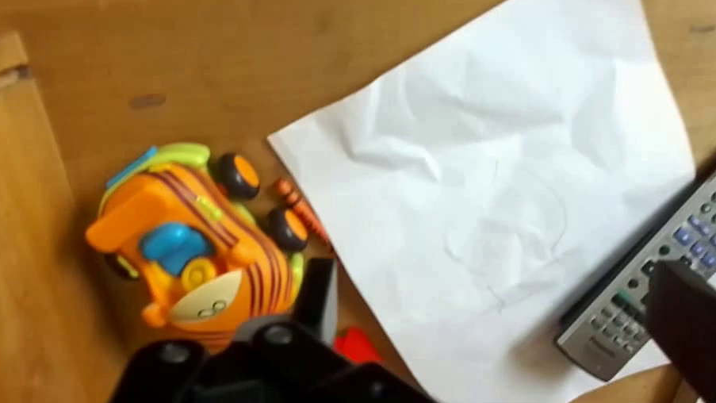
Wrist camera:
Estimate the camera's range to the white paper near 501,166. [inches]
I'd estimate 13.4 inches.
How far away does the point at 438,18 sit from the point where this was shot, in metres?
The point at 438,18 sits about 0.312 metres away.
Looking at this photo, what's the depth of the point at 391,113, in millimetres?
Around 326 millimetres.
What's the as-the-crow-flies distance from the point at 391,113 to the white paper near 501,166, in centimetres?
~7.4 centimetres
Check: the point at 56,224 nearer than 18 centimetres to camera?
no
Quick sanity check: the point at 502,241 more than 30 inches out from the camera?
no
